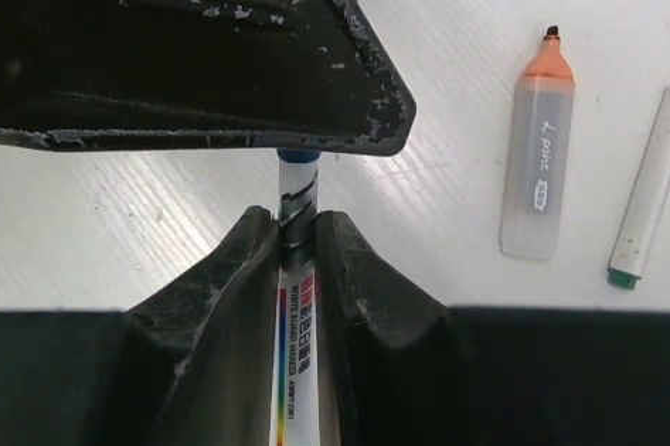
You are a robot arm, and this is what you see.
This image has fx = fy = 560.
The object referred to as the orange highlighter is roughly 102 mm long.
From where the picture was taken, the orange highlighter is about 238 mm away.
